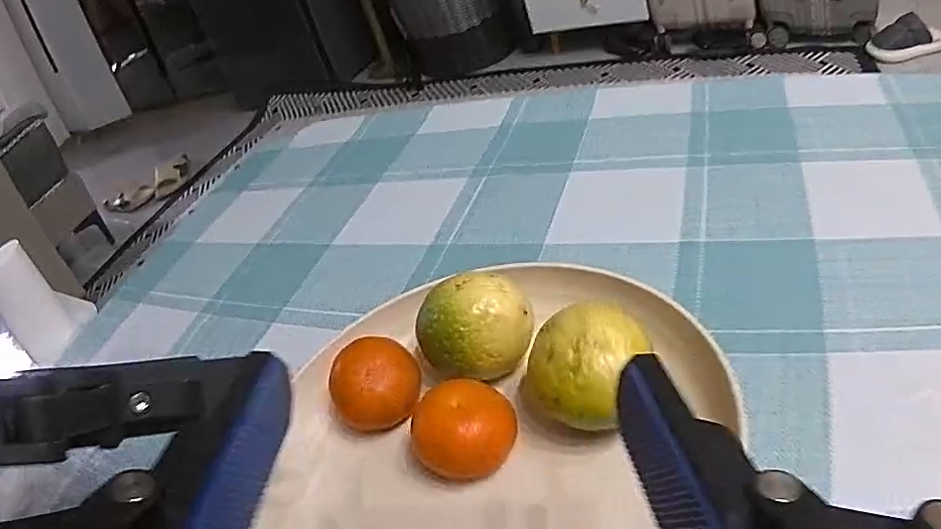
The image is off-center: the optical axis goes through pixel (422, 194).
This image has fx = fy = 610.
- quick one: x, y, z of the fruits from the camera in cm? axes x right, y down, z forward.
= (0.4, 8.1, 22.2)
